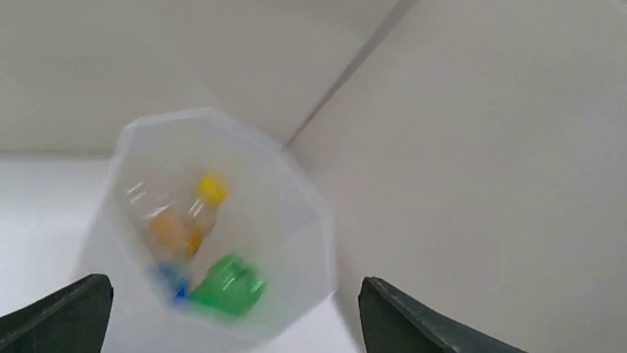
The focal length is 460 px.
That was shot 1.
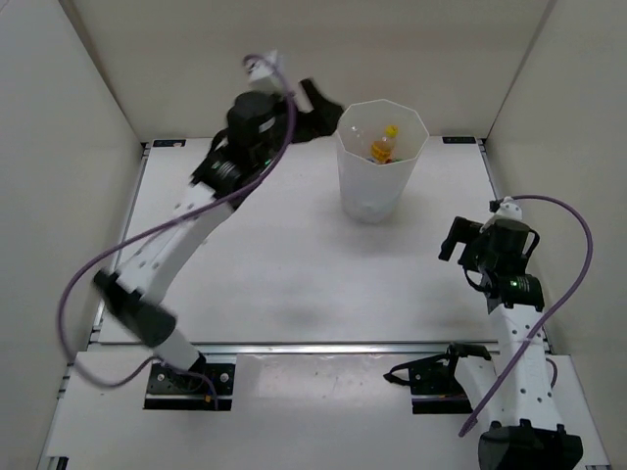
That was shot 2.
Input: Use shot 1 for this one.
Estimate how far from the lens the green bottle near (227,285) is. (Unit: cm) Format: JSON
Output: {"estimate_cm": 49.4}
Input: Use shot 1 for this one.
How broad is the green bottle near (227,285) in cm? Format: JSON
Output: {"estimate_cm": 6.0}
